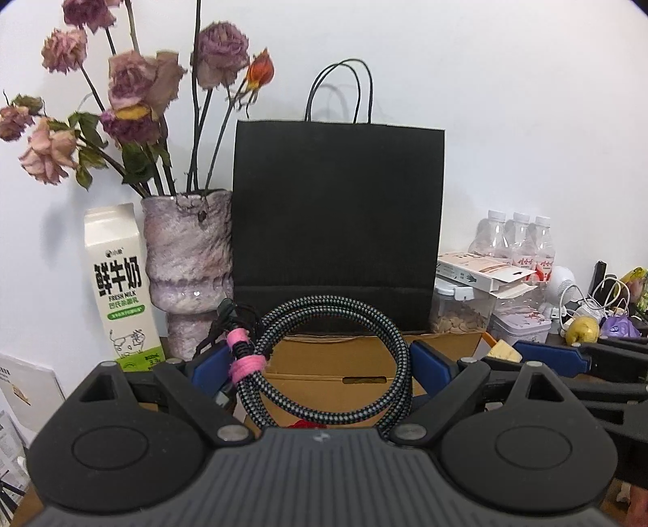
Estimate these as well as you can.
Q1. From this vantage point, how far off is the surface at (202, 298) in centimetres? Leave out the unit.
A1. 34.4

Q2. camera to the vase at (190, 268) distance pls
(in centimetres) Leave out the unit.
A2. 32.9

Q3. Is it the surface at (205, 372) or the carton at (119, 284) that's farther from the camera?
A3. carton at (119, 284)

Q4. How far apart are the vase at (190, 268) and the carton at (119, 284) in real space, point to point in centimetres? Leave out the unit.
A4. 9.1

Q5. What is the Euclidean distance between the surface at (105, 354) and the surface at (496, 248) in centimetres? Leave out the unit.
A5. 78.1

